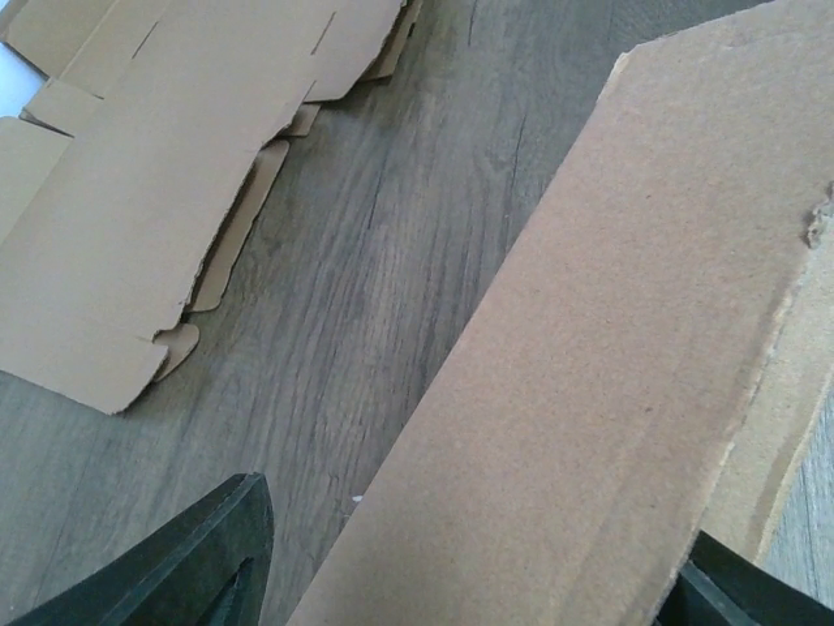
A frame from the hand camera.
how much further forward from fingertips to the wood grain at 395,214 11.9 inches
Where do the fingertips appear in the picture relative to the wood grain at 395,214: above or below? below
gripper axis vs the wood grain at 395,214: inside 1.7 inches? yep
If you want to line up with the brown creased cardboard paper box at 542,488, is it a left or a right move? right
